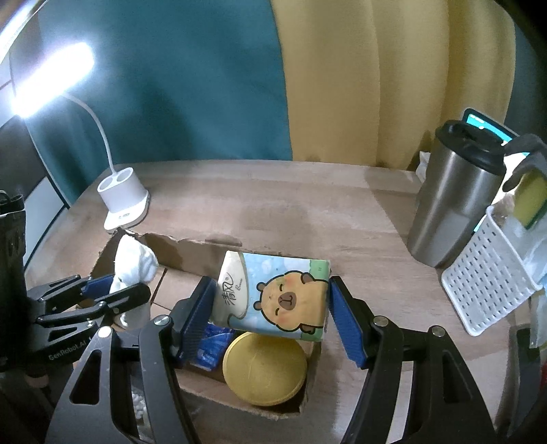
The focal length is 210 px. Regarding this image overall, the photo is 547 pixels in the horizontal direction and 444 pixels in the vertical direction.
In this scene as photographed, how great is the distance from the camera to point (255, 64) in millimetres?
261

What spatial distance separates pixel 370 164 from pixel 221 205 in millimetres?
288

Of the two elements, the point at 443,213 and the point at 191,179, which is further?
the point at 191,179

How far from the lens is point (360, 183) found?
1.098 ft

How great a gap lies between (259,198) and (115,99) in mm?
436

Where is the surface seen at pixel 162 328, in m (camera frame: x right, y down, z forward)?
(-0.042, 0.041, 0.066)

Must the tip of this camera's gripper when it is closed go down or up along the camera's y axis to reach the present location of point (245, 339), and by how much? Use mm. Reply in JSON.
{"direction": "down", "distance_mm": 44}

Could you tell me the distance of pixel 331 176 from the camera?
355 mm

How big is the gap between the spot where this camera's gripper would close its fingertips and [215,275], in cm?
11.5

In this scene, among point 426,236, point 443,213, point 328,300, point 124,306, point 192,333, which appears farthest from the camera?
point 426,236

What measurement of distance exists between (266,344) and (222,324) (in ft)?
0.13

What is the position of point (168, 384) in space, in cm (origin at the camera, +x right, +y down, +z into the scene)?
(-3.0, 4.6, 4.1)

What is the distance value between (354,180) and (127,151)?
58.1cm

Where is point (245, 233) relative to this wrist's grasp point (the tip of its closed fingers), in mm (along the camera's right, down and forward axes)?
(-38, -21, 158)

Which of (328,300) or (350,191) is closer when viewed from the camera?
(328,300)

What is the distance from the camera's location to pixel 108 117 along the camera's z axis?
1.215 feet

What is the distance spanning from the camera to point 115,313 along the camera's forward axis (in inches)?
4.65

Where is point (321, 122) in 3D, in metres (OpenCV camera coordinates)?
(0.083, -0.169, 0.319)

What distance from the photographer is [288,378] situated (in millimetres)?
107

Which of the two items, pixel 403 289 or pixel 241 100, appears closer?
pixel 403 289

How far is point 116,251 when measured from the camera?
0.706 feet

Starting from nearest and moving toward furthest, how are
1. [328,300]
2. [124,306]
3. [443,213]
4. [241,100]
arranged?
1. [328,300]
2. [124,306]
3. [443,213]
4. [241,100]

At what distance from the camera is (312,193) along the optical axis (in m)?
0.33

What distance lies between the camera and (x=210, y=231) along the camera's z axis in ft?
0.98

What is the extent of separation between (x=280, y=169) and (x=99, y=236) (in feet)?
1.27

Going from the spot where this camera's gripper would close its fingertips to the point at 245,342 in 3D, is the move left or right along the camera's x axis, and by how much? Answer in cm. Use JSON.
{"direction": "left", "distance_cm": 1.9}

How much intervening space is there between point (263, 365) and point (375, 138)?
0.36m
